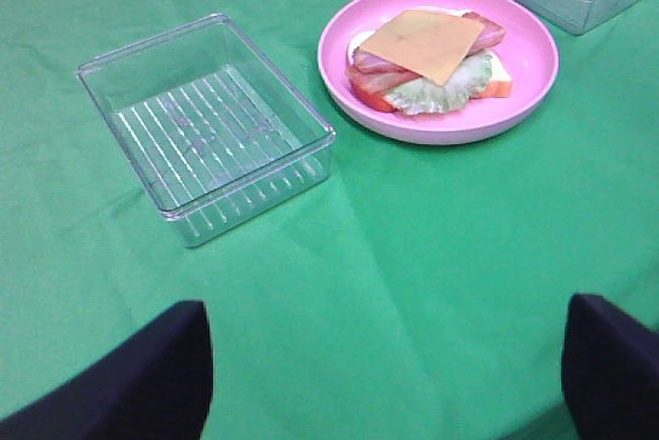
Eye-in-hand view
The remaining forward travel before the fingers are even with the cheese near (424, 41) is forty-three centimetres.
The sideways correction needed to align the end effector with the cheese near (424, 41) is four centimetres right.
